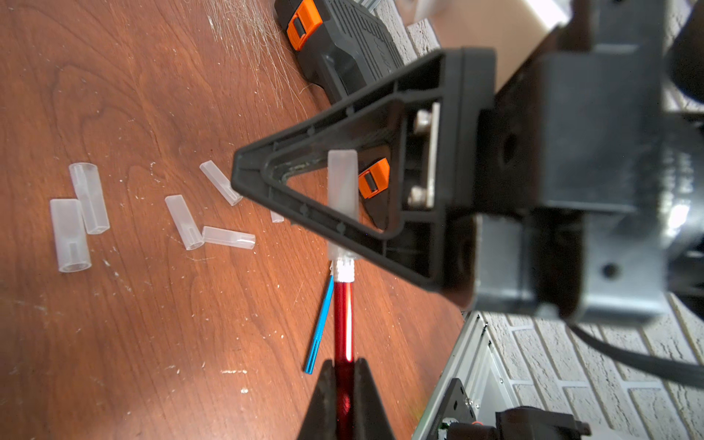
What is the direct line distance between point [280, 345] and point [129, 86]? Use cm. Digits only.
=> 23.4
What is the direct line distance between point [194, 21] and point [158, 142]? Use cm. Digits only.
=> 15.9
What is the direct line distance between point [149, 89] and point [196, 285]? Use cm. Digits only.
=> 16.1
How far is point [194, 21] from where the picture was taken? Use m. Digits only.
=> 0.267
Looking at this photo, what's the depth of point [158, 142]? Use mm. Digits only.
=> 200
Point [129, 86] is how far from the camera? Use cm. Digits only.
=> 19.8
